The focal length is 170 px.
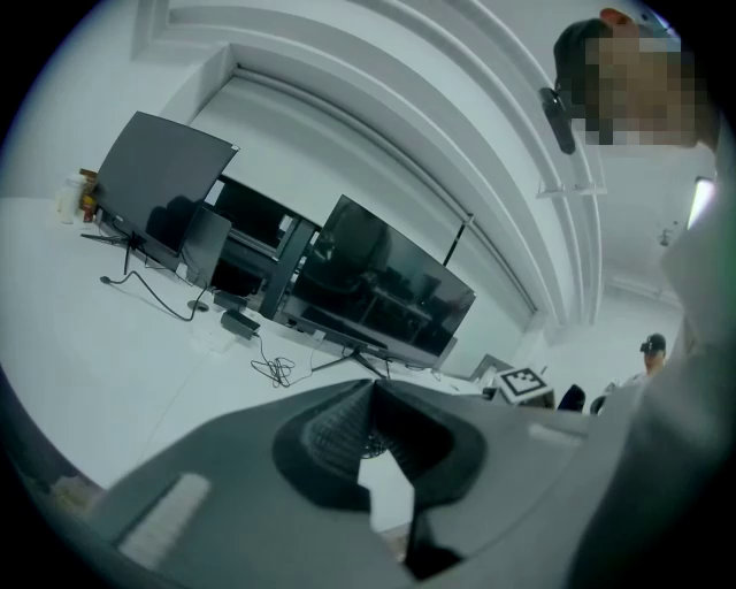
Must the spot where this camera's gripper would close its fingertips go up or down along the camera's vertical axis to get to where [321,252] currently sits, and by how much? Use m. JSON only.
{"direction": "up", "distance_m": 0.162}

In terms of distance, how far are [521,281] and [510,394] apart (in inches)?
73.20

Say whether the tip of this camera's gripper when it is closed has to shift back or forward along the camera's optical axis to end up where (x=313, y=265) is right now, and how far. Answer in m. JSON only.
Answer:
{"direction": "forward", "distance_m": 0.330}

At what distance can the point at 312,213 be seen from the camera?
30.79 inches

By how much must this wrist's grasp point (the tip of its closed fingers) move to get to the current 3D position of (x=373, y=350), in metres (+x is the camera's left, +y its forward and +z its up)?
(0.002, 0.454, -0.136)

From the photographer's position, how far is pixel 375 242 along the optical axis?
1.548 feet

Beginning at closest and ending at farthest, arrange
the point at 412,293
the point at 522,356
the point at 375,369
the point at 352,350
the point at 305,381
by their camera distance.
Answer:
1. the point at 305,381
2. the point at 412,293
3. the point at 375,369
4. the point at 352,350
5. the point at 522,356

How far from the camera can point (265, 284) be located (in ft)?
2.861

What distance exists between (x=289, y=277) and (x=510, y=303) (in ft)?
6.507

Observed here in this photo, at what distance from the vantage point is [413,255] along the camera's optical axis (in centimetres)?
51.8

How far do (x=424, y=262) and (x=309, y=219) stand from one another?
59.8 cm

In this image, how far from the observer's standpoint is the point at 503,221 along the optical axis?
3.088ft

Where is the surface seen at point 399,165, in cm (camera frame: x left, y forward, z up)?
(-16.2, 86.0, 74.4)

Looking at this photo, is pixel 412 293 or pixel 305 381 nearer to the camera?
pixel 305 381

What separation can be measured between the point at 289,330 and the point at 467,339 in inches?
55.18

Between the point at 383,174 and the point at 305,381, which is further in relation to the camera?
the point at 383,174

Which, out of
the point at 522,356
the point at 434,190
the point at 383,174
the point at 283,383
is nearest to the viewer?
the point at 283,383

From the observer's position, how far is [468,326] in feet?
4.368

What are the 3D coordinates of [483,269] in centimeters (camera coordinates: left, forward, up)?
(-90.9, 125.9, 19.6)

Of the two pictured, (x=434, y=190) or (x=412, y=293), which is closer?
(x=412, y=293)

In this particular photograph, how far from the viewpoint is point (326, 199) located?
78.6cm

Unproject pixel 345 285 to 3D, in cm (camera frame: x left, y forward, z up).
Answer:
(7.2, 47.9, 2.2)

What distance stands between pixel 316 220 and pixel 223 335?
65.6cm

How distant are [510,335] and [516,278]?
0.694m

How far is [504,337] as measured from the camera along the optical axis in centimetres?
162.5

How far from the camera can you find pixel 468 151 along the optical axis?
75.6 cm

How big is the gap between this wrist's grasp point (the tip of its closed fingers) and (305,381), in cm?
38.3
